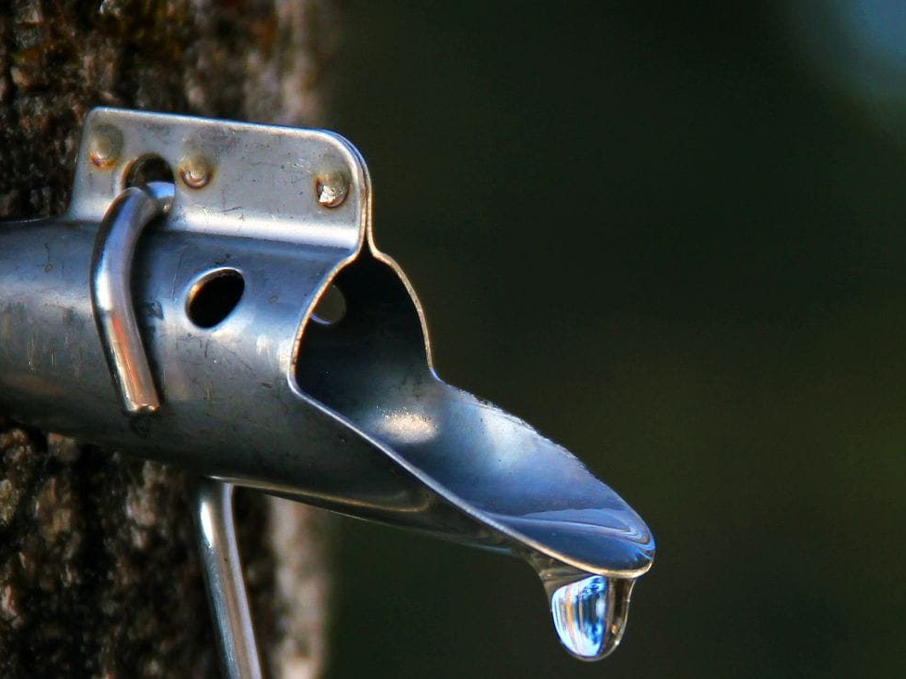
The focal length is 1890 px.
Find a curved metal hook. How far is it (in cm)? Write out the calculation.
Location: (122, 294)
Opposite edges: (123, 191), (130, 414)
Span in the image = √((130 − 123)² + (414 − 191)²) = 223 px
True span ≈ 2.2 cm
Distance = focal length × true span / span in the image = 1890 × 2.2 / 223 = 18.6 cm
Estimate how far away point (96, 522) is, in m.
0.237
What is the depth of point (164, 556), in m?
0.253
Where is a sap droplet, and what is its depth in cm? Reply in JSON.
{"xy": [591, 614], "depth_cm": 19.3}
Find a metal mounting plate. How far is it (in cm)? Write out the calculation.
Location: (229, 177)
Opposite edges: (80, 152), (368, 199)
Span in the image = √((368 − 80)² + (199 − 152)²) = 292 px
True span ≈ 3.1 cm
Distance = focal length × true span / span in the image = 1890 × 3.1 / 292 = 20.1 cm
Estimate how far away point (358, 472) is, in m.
0.181
